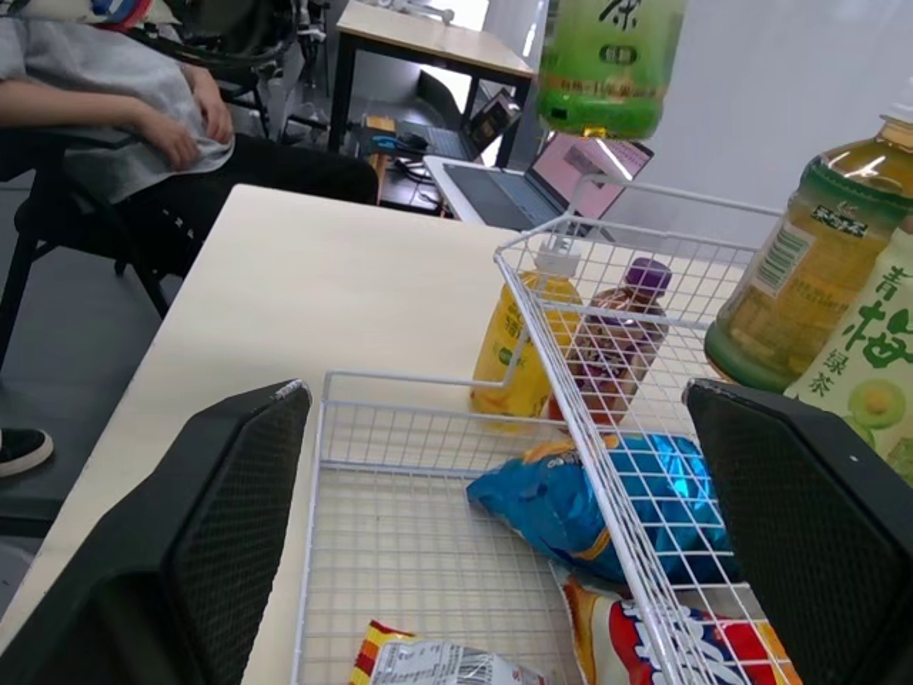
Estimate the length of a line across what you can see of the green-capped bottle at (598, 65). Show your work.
Actual size ≈ 5.7 cm
Edges: (541, 62), (671, 70)
Size in pixels = sqrt((671 - 541)^2 + (70 - 62)^2) = 130 px
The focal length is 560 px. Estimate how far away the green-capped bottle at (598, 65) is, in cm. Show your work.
Depth = focal length * actual size / size in pixels = 560 * 5.7 / 130 = 24.6 cm
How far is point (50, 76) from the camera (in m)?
0.93
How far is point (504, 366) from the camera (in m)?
0.40
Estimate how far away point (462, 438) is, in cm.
41.2
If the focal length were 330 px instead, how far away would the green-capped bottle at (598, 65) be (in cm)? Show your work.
Depth = focal length * actual size / size in pixels = 330 * 5.7 / 130 = 14.5 cm
